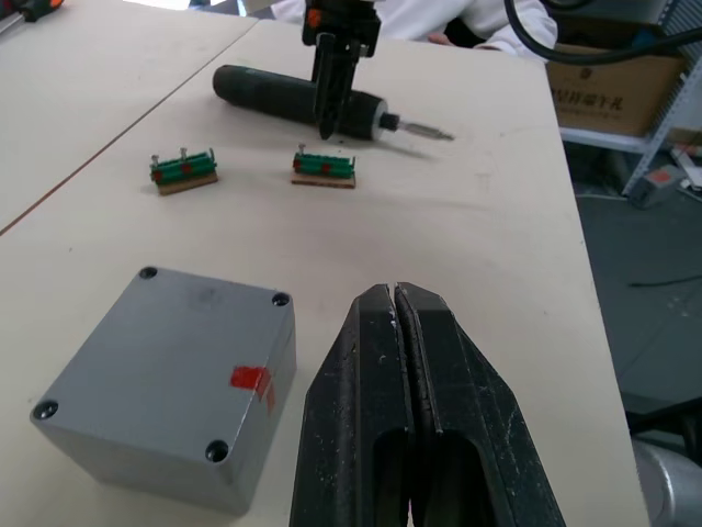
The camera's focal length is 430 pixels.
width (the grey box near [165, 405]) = 8.4 centimetres.
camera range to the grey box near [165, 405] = 14.9 centimetres.
